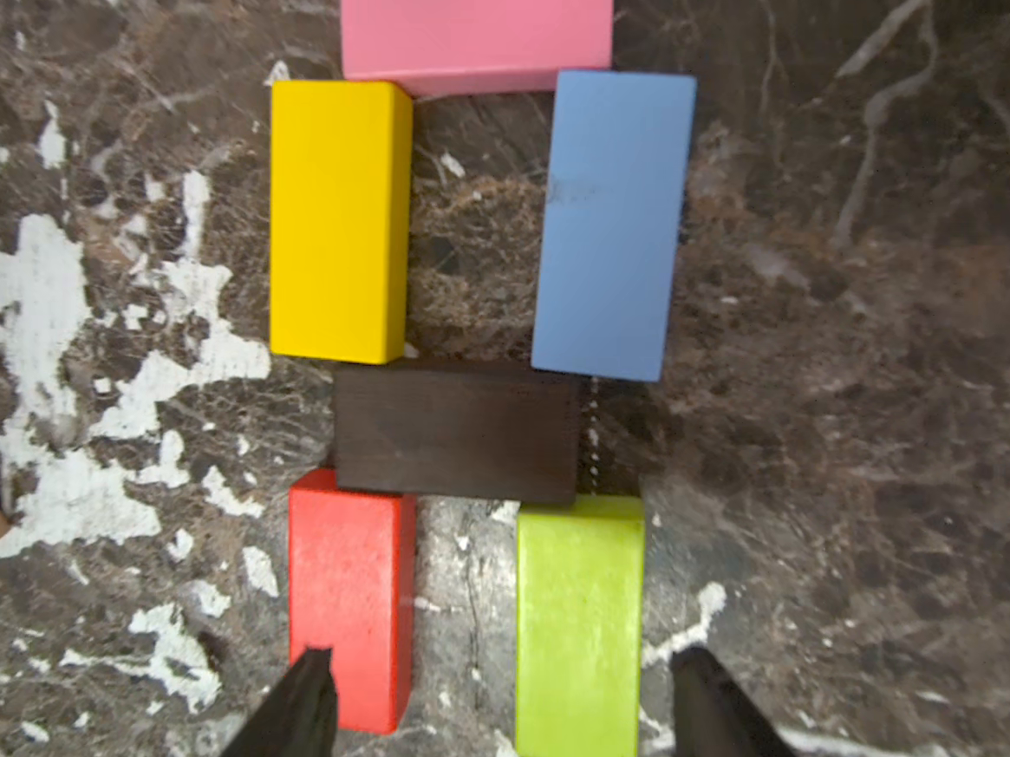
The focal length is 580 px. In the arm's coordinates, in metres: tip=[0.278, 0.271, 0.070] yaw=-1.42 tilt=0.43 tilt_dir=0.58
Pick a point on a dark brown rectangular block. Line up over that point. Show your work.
Dark brown rectangular block: at (439, 427)
Spot straight below the gripper: (538, 566)
Offset right in the image: about -0.024 m
Offset up in the image: about 0.030 m
Image right, in the arm's axes = (cos(yaw), sin(yaw)) = (cos(-1.42), sin(-1.42)) = (0.150, -0.989)
Image up, in the arm's axes = (-sin(yaw), cos(yaw)) = (0.989, 0.150)
Move = offset right * image right + offset up * image up = -0.024 * (0.150, -0.989) + 0.030 * (0.989, 0.150) = (0.026, 0.028) m
New position = tip + move = (0.278, 0.271) + (0.026, 0.028) = (0.304, 0.299) m
Distance to move = sqrt(0.026^2 + 0.028^2) = 0.038 m
Already lined up (within 0.02 m)? 0.038 >= 0.02, so no
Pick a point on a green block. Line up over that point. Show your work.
Green block: at (584, 542)
Spot straight below the gripper: (538, 566)
Offset right in the image: about 0.010 m
Offset up in the image: about 0.006 m
Image right, in the arm's axes = (cos(yaw), sin(yaw)) = (cos(-1.42), sin(-1.42)) = (0.150, -0.989)
Image up, in the arm's axes = (-sin(yaw), cos(yaw)) = (0.989, 0.150)
Move = offset right * image right + offset up * image up = 0.010 * (0.150, -0.989) + 0.006 * (0.989, 0.150) = (0.007, -0.009) m
New position = tip + move = (0.278, 0.271) + (0.007, -0.009) = (0.285, 0.262) m
Distance to move = sqrt(0.007^2 + (-0.009)^2) = 0.011 m
Already lined up (within 0.02 m)? 0.011 < 0.02, so yes
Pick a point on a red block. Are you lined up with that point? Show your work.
Red block: at (347, 531)
Spot straight below the gripper: (538, 566)
Offset right in the image: about -0.048 m
Offset up in the image: about 0.004 m
Image right, in the arm's axes = (cos(yaw), sin(yaw)) = (cos(-1.42), sin(-1.42)) = (0.150, -0.989)
Image up, in the arm's axes = (-sin(yaw), cos(yaw)) = (0.989, 0.150)
Move = offset right * image right + offset up * image up = -0.048 * (0.150, -0.989) + 0.004 * (0.989, 0.150) = (-0.003, 0.048) m
New position = tip + move = (0.278, 0.271) + (-0.003, 0.048) = (0.275, 0.319) m
Distance to move = sqrt((-0.003)^2 + 0.048^2) = 0.048 m
Lined up (within 0.02 m)? 0.048 >= 0.02, so no
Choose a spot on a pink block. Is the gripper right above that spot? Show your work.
Pink block: at (474, 8)
Spot straight below the gripper: (538, 566)
Offset right in the image: about -0.015 m
Offset up in the image: about 0.117 m
Image right, in the arm's axes = (cos(yaw), sin(yaw)) = (cos(-1.42), sin(-1.42)) = (0.150, -0.989)
Image up, in the arm's axes = (-sin(yaw), cos(yaw)) = (0.989, 0.150)
Move = offset right * image right + offset up * image up = -0.015 * (0.150, -0.989) + 0.117 * (0.989, 0.150) = (0.113, 0.032) m
New position = tip + move = (0.278, 0.271) + (0.113, 0.032) = (0.391, 0.303) m
Distance to move = sqrt(0.113^2 + 0.032^2) = 0.117 m
Lined up (within 0.02 m)? 0.117 >= 0.02, so no
